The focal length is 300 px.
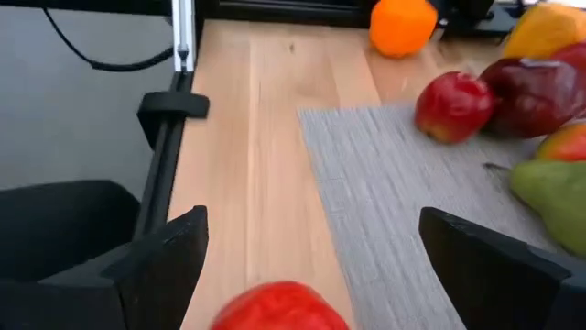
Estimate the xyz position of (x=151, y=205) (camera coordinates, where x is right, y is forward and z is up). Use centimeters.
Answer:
(-10.3, 21.9, -2.9)

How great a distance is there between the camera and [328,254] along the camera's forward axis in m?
0.210

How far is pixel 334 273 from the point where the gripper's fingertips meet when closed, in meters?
0.110

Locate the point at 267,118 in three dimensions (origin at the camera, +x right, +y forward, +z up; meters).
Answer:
(-0.022, 0.284, 0.045)

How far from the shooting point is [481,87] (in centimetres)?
26.0

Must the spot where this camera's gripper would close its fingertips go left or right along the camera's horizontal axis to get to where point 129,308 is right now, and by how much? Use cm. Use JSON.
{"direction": "left", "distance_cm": 4.4}

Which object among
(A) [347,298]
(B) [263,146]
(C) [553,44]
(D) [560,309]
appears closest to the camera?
(D) [560,309]

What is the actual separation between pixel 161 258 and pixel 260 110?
0.230m

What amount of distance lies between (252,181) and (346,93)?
5.89 inches

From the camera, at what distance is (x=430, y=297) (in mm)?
199

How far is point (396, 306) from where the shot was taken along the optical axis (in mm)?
193

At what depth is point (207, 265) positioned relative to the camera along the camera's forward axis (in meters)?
0.197

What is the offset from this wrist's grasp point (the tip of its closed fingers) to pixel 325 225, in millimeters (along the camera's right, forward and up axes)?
(15, 114, -25)

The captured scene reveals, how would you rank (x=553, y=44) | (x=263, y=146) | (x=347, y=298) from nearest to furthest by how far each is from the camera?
(x=347, y=298) → (x=263, y=146) → (x=553, y=44)

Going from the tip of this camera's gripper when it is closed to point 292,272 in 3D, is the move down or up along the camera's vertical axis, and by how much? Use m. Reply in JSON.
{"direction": "down", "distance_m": 0.053}

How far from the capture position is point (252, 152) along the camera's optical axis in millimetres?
257

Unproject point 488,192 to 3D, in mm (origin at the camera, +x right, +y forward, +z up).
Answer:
(172, 258, -22)

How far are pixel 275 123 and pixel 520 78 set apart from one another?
0.222 meters

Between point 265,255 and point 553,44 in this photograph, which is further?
point 553,44

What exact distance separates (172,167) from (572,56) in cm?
39.6

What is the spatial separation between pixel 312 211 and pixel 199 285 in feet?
0.310

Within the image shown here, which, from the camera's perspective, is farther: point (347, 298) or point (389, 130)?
point (389, 130)

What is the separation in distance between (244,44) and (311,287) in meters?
0.285

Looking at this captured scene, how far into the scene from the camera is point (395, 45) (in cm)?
34.7

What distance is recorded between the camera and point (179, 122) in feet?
0.884

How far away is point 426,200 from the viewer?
0.246m
